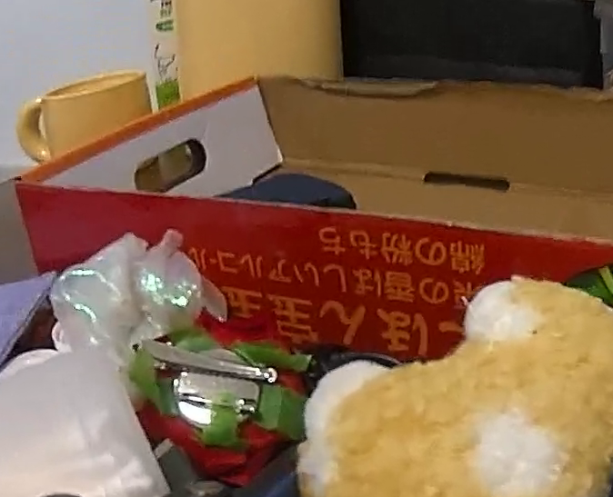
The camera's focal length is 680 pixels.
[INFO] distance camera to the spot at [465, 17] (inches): 20.7
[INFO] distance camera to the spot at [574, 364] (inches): 4.7
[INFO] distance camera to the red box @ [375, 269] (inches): 9.0
